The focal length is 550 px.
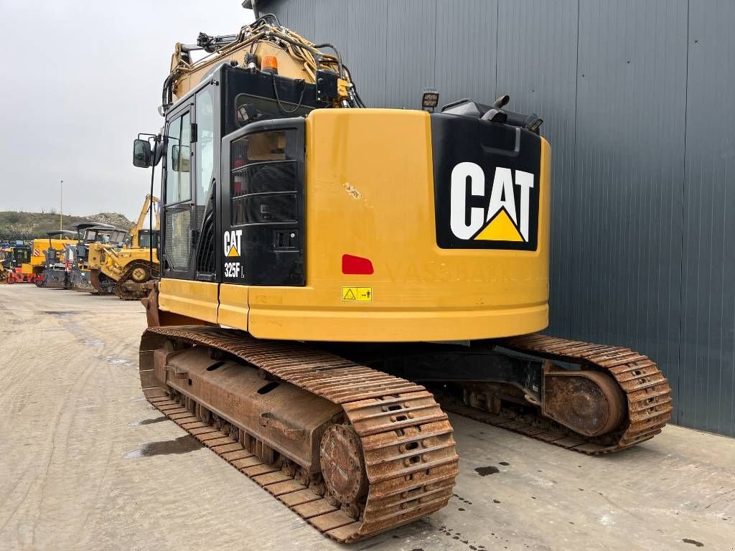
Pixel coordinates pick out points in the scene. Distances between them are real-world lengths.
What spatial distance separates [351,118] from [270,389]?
2.15m

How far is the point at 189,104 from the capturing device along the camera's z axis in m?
4.84

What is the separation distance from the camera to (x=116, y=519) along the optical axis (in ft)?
10.7

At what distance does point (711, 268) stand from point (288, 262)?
3.91 meters

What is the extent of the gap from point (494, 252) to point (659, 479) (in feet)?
6.78

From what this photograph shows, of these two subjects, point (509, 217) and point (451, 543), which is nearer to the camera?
point (451, 543)

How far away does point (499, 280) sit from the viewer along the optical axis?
386 cm

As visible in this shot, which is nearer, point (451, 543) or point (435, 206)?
point (451, 543)

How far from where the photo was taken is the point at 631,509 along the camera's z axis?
137 inches

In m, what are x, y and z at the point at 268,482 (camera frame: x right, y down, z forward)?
(-0.67, 1.41, 3.73)

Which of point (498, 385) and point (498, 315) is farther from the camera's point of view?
point (498, 385)

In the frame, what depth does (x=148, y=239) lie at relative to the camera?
2256 centimetres

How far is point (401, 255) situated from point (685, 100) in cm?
359

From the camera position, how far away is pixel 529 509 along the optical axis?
3.44 meters

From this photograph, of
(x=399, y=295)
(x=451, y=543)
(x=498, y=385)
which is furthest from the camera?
(x=498, y=385)

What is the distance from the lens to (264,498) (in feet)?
11.7

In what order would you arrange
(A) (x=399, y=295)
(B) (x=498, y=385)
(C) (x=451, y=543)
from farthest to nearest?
(B) (x=498, y=385) > (A) (x=399, y=295) > (C) (x=451, y=543)

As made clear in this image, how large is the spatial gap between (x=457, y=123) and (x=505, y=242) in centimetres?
90

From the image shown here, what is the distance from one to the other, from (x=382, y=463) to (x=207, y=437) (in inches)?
94.6

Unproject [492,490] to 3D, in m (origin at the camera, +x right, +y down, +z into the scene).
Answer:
(0.85, 1.46, 3.72)

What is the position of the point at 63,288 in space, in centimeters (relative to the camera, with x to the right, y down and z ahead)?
(-1532, 67, 2772)

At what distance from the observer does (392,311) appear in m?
3.57

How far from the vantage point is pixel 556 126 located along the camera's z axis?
632 centimetres
